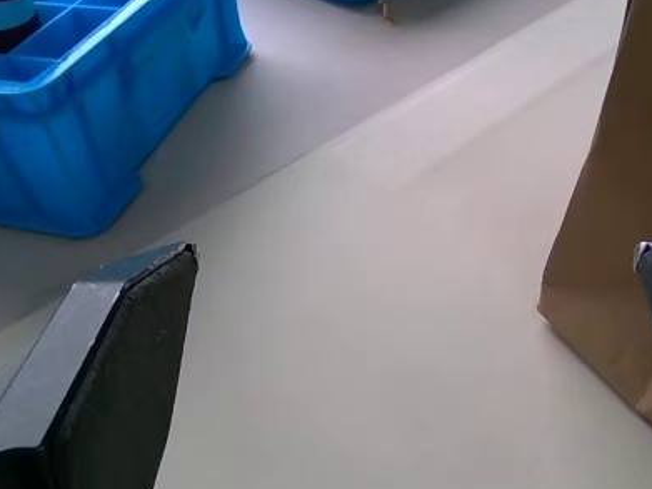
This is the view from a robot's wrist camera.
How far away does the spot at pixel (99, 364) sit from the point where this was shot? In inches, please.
Estimated at 2.7 inches.
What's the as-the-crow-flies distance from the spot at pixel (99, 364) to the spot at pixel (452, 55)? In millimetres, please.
My estimate is 378 millimetres.
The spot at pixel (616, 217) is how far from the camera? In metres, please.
Looks like 0.206 metres.
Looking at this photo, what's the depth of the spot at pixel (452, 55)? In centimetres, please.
It's about 40.9 centimetres away.
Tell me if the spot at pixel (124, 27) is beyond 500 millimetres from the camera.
no
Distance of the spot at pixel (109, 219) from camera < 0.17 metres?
no
